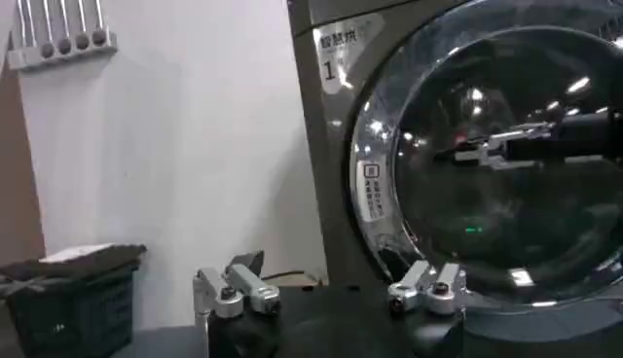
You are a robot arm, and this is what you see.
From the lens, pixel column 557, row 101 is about 48.7 centimeters away.
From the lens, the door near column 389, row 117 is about 51.5 centimeters away.
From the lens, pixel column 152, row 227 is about 156.4 centimeters away.
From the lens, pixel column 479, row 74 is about 50.6 centimeters away.
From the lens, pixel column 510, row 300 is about 48.4 centimeters away.
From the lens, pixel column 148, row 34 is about 148.0 centimeters away.
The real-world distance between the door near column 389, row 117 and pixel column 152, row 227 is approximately 142.0 centimeters.
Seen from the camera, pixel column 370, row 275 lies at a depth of 56.2 centimeters.
